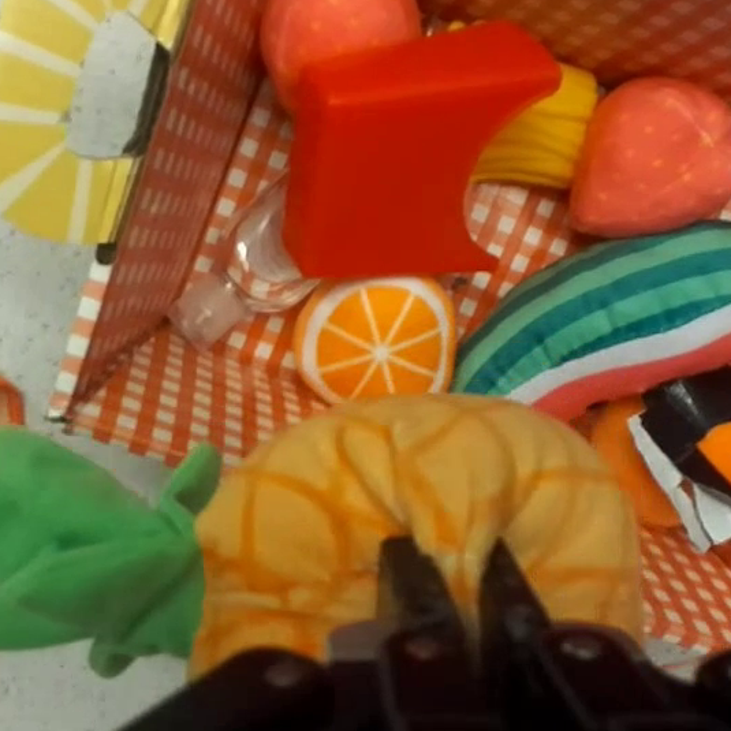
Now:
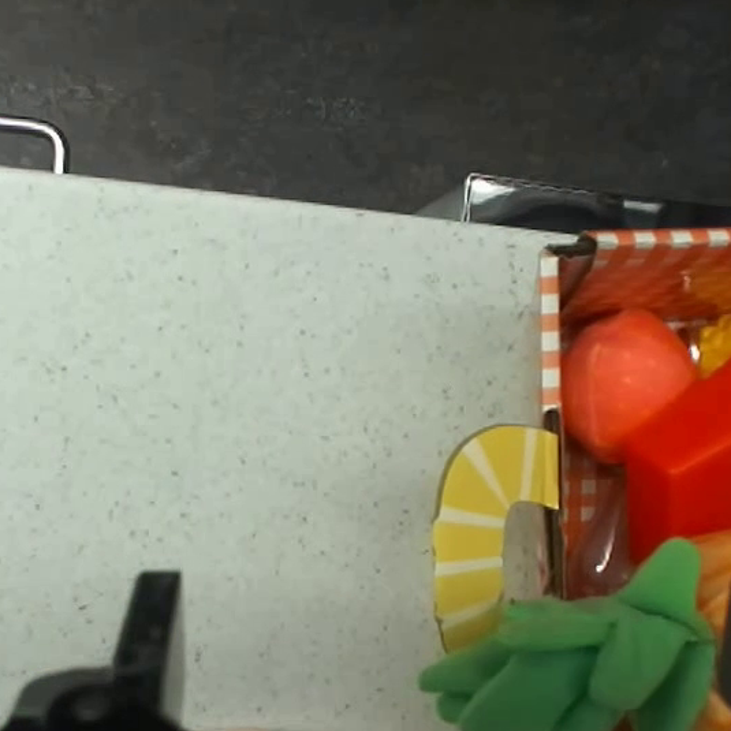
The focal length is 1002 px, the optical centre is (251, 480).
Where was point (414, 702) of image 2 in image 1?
[17, 329]
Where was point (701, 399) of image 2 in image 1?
[404, 53]
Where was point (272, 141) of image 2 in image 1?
out of view
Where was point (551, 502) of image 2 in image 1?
[165, 39]
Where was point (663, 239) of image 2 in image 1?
out of view
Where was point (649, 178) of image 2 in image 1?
hidden
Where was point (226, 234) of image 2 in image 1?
out of view
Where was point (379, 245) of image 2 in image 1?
out of view
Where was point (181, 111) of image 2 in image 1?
out of view
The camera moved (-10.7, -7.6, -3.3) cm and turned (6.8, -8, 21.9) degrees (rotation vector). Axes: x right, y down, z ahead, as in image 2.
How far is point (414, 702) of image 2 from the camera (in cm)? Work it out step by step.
In image 1: (17, 329)
Lens distortion: small
Without the rotation = (17, 329) rotated by (-6.8, 8, -21.9) degrees = (143, 517)
Shift in x = 143 − 414 = -271 px
Pixels from centre = 143 − 251 = -108 px
Depth = (focal length × move right − pixels from centre × move ahead) / shift = (1002 × (-10.7) − (-108) × (-3.3)) / (-271) = (-10721.4 − 356.4) / (-271) = -11077.8 / (-271) = 40.9 cm
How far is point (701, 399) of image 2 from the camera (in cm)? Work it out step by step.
In image 1: (404, 53)
Lens distortion: small
Without the rotation = (404, 53) rotated by (-6.8, 8, -21.9) degrees = (391, 127)
Shift in x = 391 − 701 = -310 px
Pixels from centre = 391 − 251 = 140 px
Depth = (focal length × move right − pixels from centre × move ahead) / shift = (1002 × (-10.7) − 140 × (-3.3)) / (-310) = (-10721.4 − (-462)) / (-310) = -10259.4 / (-310) = 33.1 cm
